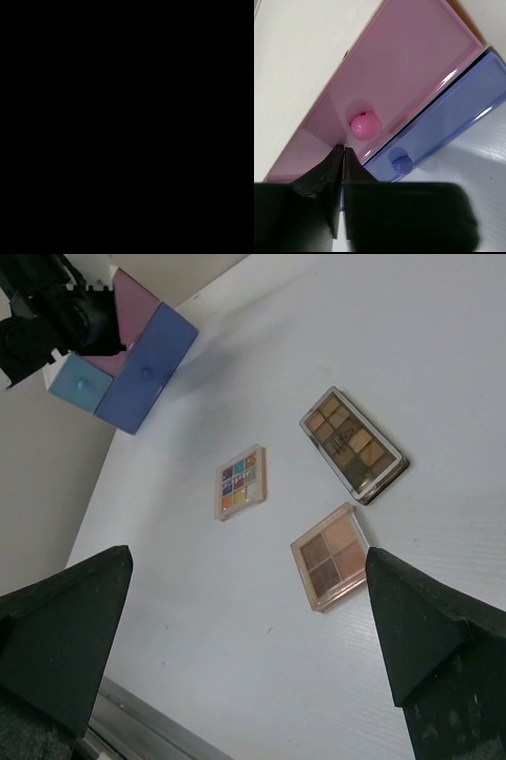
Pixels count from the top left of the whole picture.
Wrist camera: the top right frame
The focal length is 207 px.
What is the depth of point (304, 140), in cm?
12.0
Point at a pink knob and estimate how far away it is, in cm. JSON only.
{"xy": [366, 125], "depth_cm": 12.2}
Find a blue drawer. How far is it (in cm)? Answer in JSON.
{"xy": [452, 115], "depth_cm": 16.7}
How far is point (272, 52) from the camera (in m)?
0.168
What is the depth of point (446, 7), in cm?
8.9
